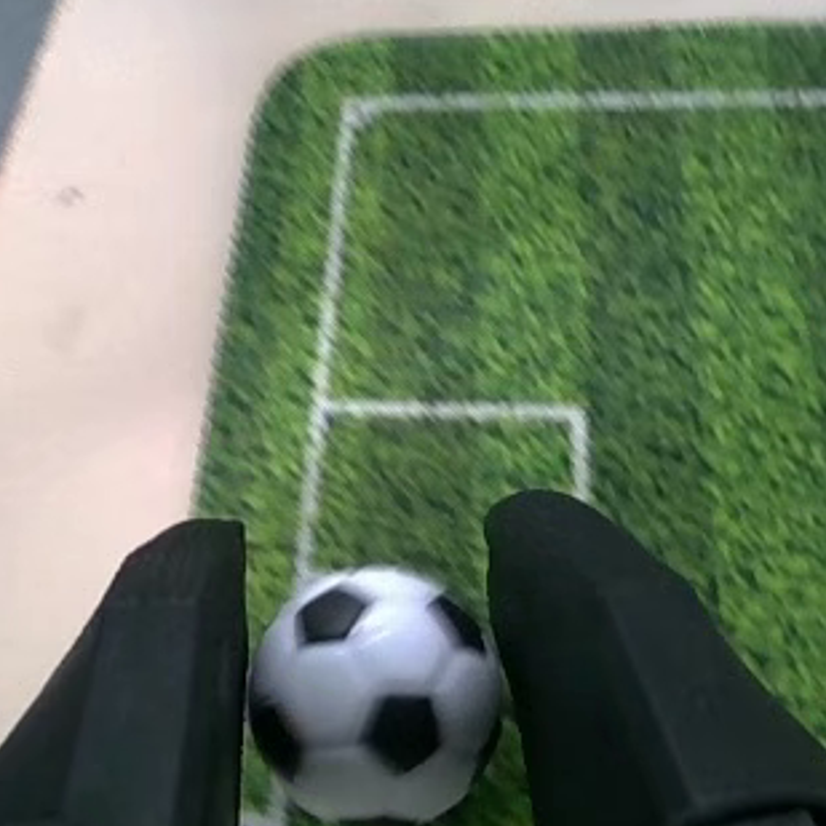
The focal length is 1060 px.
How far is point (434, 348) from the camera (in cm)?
12.7
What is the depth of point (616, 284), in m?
0.128
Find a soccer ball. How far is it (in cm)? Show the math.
Location: (375, 693)
Edges: (378, 565), (378, 821)
Apparent size = 821 − 565 = 256 px
Physical size ≈ 2.1 cm
Distance = focal length × physical size ÷ apparent size = 1060 × 2.1 ÷ 256 = 8.7 cm
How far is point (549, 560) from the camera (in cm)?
8.2
